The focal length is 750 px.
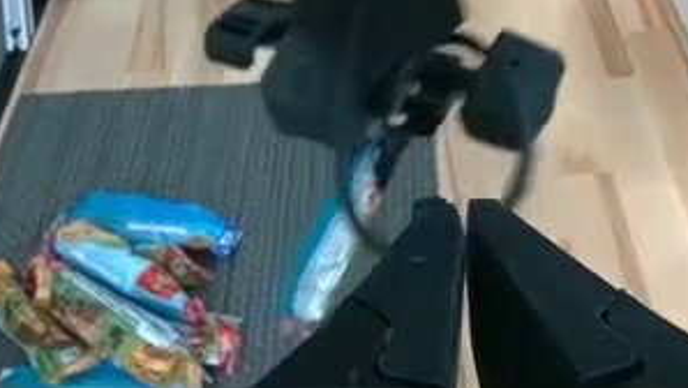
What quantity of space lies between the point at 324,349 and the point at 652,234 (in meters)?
0.506

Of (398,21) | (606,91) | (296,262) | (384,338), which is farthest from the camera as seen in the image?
(606,91)

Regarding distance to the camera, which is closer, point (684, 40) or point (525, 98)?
point (525, 98)

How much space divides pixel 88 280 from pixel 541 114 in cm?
30.6

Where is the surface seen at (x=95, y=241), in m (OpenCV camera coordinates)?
(-0.165, 0.030, 0.525)

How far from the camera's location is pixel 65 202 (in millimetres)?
595

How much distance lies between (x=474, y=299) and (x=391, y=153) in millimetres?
322

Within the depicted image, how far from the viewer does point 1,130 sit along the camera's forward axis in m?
0.648

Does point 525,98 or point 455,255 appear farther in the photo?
point 525,98

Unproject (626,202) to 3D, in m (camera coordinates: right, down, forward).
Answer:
(0.207, 0.006, 0.539)

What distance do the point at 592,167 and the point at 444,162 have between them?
11.2 centimetres

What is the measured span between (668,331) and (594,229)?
1.591 ft

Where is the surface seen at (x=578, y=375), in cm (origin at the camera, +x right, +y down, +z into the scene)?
(1.9, 1.5, 6.3)

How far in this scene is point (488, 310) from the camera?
8.9 cm

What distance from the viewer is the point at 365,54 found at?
28.9 cm

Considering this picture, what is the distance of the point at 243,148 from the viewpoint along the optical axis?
607mm

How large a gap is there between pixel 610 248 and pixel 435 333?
0.486 meters

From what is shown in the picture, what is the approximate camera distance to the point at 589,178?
554 mm

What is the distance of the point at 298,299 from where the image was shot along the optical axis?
50.9 cm

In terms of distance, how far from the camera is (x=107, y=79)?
0.672 m

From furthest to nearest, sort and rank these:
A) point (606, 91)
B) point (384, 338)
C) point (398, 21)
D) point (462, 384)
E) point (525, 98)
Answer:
point (606, 91) > point (462, 384) > point (525, 98) > point (398, 21) > point (384, 338)

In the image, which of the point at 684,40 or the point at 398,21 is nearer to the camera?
the point at 398,21

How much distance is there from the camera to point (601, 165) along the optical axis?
560 millimetres
